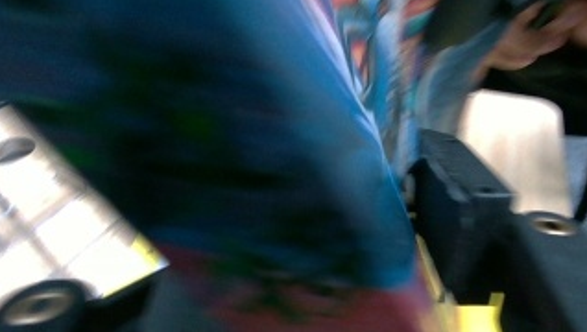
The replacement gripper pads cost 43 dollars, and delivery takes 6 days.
Query: What's the distance to the surface at x=209, y=65 from the camera position? No need to be exact.
Result: Depth: 4 centimeters.
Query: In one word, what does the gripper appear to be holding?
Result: Packet
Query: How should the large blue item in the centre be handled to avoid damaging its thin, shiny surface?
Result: Gently, without piercing it
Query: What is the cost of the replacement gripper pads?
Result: 43 dollars
Query: Compare the spot at x=288, y=181 with the surface at x=50, y=264: which one is closer to the camera?
Result: The spot at x=288, y=181, it seems.
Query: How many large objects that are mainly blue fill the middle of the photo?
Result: Just one
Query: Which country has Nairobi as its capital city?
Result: Kenya
